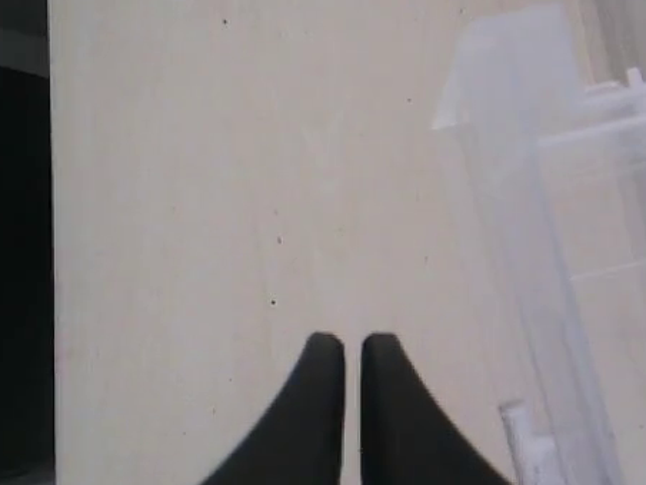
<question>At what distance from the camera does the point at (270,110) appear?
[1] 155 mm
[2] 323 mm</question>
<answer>2</answer>
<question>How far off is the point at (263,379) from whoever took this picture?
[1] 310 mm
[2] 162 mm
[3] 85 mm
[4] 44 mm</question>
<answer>1</answer>
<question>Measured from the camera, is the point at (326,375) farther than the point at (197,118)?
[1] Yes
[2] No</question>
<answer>2</answer>
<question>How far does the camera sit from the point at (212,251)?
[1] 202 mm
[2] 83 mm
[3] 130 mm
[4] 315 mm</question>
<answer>4</answer>
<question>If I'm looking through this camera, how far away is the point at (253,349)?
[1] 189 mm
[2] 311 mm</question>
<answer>2</answer>
